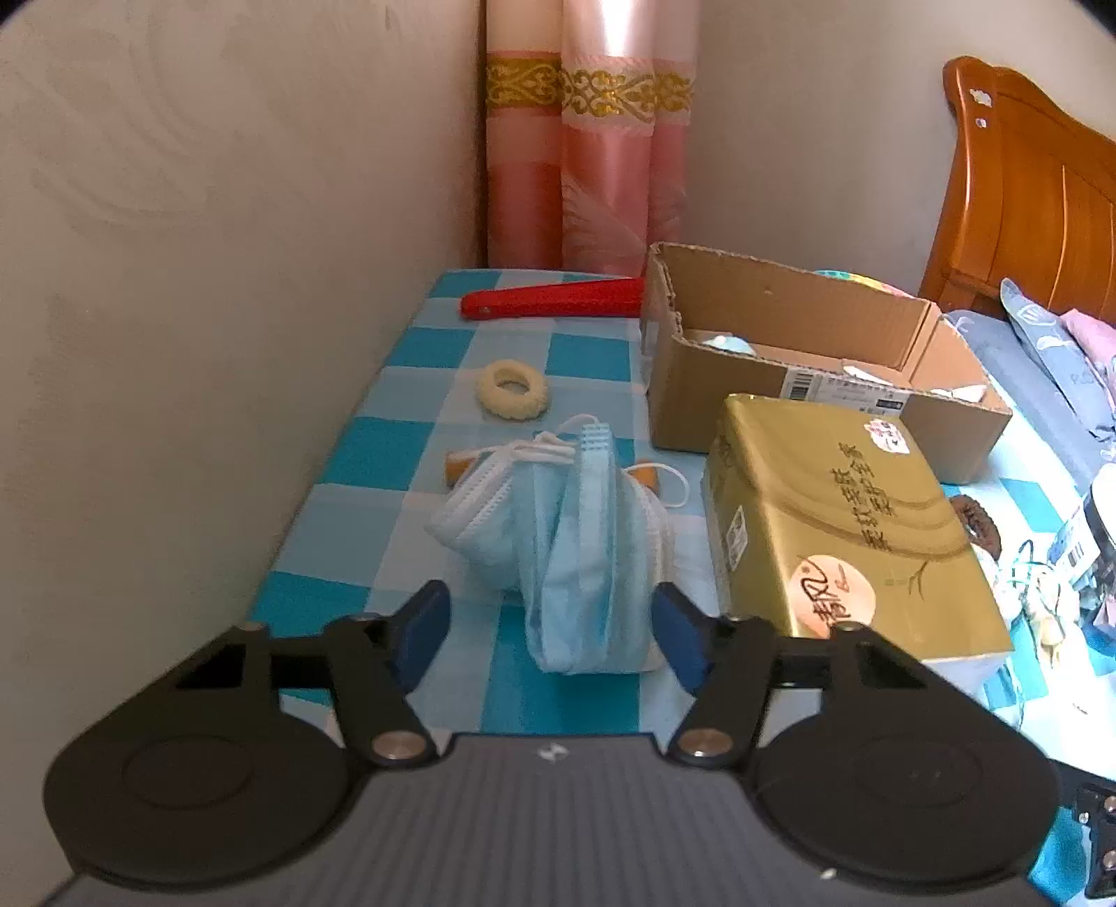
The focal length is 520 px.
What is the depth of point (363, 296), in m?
0.293
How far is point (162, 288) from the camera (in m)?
0.125
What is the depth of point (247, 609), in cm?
19.2
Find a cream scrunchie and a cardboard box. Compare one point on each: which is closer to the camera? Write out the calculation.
Cream scrunchie: pixel (506, 405), depth ~ 28.8 cm
Cardboard box: pixel (808, 326), depth ~ 34.2 cm
Depths: 28.8 < 34.2
Closer to the camera: cream scrunchie
